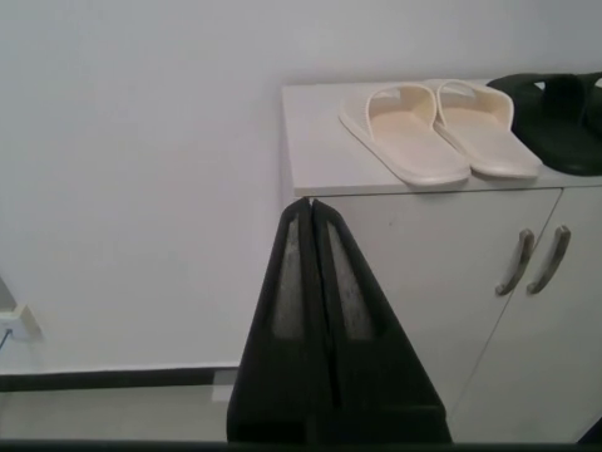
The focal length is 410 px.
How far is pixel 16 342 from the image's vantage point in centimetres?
74.5

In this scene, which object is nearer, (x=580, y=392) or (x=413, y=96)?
(x=413, y=96)

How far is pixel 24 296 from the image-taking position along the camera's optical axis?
26.67 inches

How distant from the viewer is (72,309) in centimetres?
70.5

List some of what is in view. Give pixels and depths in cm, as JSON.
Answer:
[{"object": "cabinet", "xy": [404, 239], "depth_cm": 35.4}]

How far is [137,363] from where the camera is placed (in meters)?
0.814

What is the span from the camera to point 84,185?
1.846 feet

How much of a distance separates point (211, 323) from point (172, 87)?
17.21 inches

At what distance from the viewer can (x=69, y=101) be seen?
49.3cm

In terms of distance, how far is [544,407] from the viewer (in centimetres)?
57.2

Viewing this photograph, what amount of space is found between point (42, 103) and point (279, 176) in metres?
0.312

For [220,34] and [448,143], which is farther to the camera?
[220,34]

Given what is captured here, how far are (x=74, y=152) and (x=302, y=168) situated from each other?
365 mm

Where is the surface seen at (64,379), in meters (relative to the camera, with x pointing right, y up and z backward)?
(-0.485, -0.316, -0.815)

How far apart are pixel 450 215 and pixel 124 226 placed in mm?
471

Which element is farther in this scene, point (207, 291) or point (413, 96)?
point (207, 291)

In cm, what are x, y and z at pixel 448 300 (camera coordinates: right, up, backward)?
(14.5, -7.3, -41.3)

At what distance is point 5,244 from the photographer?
23.93 inches
